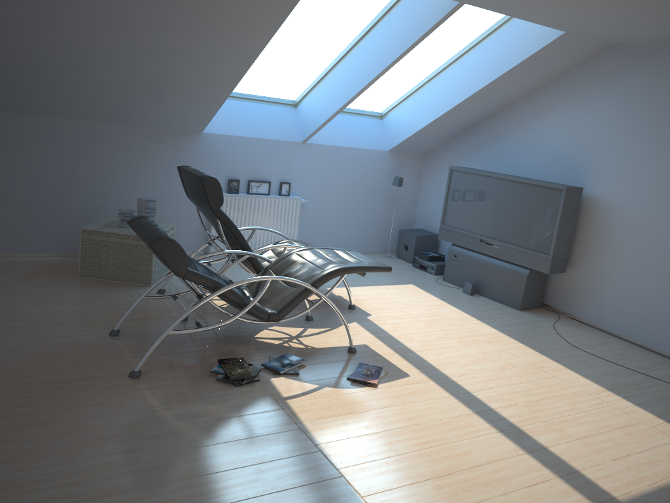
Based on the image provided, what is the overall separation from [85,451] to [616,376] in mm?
4146

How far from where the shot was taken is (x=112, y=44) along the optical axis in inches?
195

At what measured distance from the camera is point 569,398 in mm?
4372

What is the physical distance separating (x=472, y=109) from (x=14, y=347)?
563cm

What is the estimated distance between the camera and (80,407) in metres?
3.42

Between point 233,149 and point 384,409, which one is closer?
point 384,409

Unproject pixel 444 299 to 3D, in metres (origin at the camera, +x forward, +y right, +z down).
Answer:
(6.60, 1.25, 0.55)

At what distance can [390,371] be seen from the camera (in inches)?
176

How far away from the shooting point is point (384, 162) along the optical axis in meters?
8.29

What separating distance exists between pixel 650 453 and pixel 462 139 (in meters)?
5.11

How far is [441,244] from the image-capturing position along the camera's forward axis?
8.34m

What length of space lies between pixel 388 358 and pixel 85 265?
3171mm

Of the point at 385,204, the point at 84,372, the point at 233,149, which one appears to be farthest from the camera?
the point at 385,204

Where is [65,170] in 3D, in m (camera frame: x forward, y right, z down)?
(6.26, -2.91, -0.87)

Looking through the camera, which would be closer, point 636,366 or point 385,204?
point 636,366

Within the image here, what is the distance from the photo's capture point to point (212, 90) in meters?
5.96

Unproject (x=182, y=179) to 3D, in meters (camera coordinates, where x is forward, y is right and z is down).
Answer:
(5.38, -1.42, -0.67)

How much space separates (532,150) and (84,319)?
5226mm

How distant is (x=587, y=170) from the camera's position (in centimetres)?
630

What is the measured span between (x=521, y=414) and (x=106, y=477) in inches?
106

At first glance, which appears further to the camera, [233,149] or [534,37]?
[233,149]

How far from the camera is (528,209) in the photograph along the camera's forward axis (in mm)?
6442

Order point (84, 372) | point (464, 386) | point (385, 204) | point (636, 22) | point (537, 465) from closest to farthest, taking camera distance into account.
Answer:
point (537, 465) → point (84, 372) → point (464, 386) → point (636, 22) → point (385, 204)
